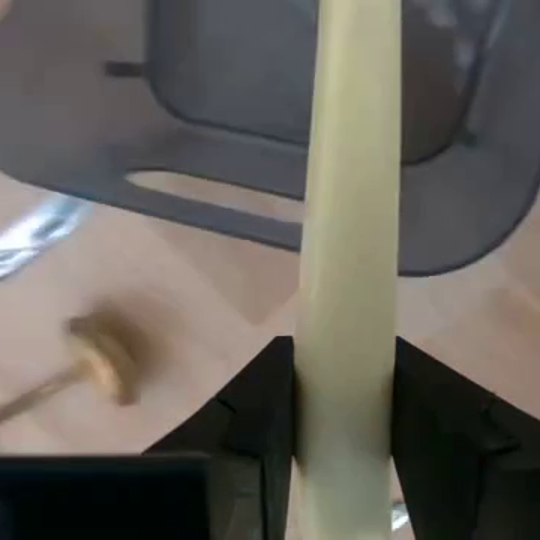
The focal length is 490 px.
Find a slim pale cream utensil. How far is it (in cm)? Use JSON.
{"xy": [350, 240], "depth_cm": 8.4}
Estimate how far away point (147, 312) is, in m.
0.228
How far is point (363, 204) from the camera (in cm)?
8.4
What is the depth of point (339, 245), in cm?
8.4
